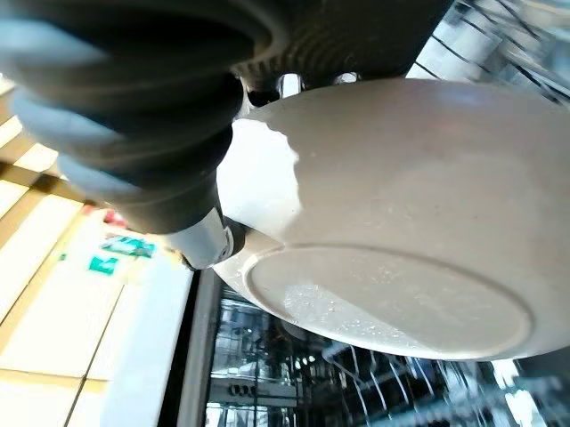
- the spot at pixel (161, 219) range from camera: 2.9 in
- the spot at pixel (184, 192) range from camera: 2.7 in
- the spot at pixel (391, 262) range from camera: 3.8 in
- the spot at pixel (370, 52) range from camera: 3.0 in
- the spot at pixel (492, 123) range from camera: 2.9 in
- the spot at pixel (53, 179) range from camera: 37.5 in
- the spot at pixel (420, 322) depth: 5.4 in
